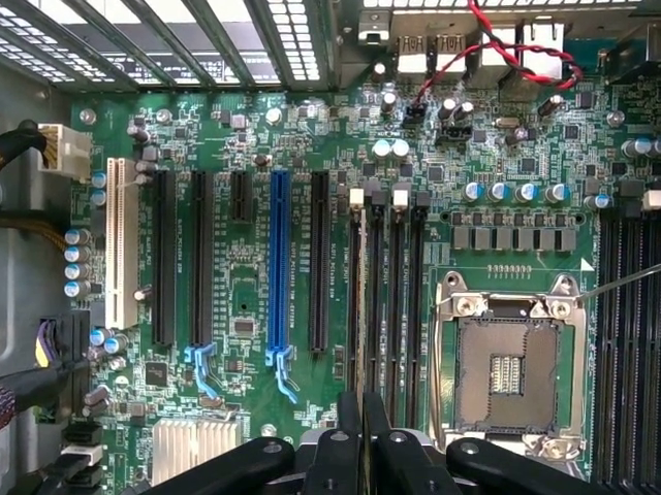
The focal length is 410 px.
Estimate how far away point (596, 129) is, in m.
0.203
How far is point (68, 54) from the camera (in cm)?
17.5
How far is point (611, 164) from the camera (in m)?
0.203
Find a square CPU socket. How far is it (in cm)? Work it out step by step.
Pixel: (506, 356)
Edge pixels: (504, 432), (508, 320)
Span in the image = sqrt((508 - 504)^2 + (432 - 320)^2) = 112 px
Real span: about 5.8 cm
Depth = focal length * real span / span in the image = 410 * 5.8 / 112 = 21.2 cm
